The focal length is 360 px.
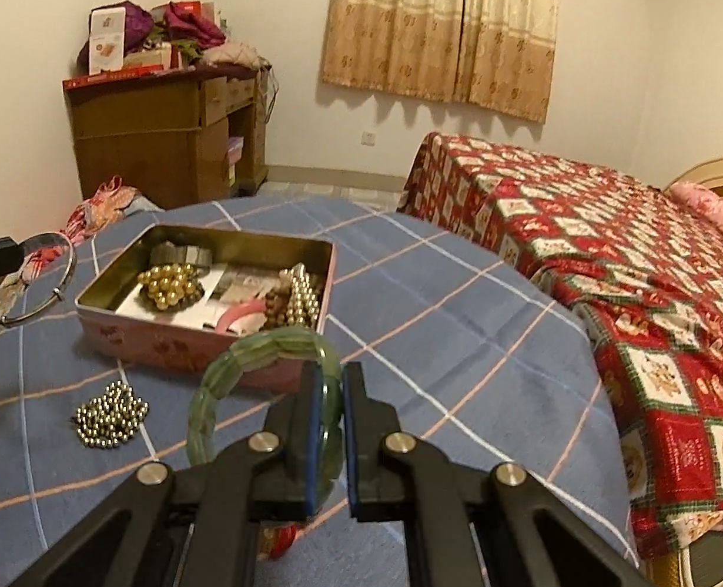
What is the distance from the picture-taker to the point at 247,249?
0.35m

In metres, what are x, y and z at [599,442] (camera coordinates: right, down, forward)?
(0.188, 0.116, 0.218)

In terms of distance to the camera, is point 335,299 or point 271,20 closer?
point 335,299

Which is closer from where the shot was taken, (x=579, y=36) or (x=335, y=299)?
(x=335, y=299)

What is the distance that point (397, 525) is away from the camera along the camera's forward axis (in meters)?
0.17

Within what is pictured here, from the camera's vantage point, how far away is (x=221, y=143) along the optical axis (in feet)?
4.25

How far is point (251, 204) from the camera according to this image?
1.585 ft

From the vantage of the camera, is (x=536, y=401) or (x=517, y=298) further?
(x=517, y=298)

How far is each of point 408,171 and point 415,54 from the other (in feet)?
2.64

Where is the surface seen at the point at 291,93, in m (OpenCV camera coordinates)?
(-0.421, -1.270, 2.008)

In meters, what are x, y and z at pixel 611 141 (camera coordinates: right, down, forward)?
(1.965, -1.135, 2.110)

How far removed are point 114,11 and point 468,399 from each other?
1.52 m

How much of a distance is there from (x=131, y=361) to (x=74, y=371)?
0.05m

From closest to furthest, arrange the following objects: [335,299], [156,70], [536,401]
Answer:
1. [536,401]
2. [335,299]
3. [156,70]

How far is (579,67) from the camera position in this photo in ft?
5.94

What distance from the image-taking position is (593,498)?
0.591 feet

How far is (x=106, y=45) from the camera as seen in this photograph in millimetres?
819

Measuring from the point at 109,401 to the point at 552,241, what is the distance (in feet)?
2.10

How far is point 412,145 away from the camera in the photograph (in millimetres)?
2243

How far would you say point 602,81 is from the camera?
184.3 centimetres

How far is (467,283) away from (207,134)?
1154 millimetres

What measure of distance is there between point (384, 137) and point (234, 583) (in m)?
2.43

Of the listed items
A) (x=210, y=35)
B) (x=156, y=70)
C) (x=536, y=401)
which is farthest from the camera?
(x=210, y=35)
